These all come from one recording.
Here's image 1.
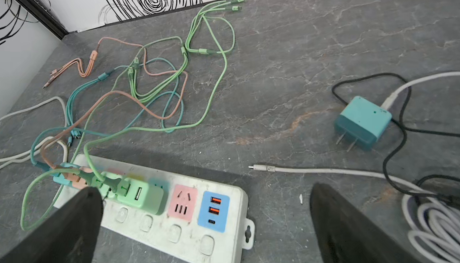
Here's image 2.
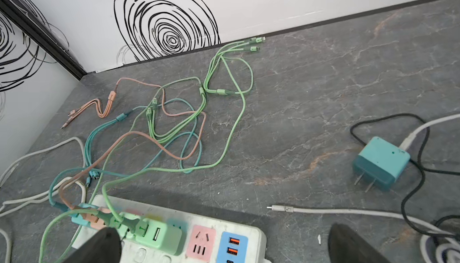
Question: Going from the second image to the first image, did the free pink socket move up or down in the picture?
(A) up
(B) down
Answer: (A)

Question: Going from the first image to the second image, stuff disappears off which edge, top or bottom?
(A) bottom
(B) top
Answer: (A)

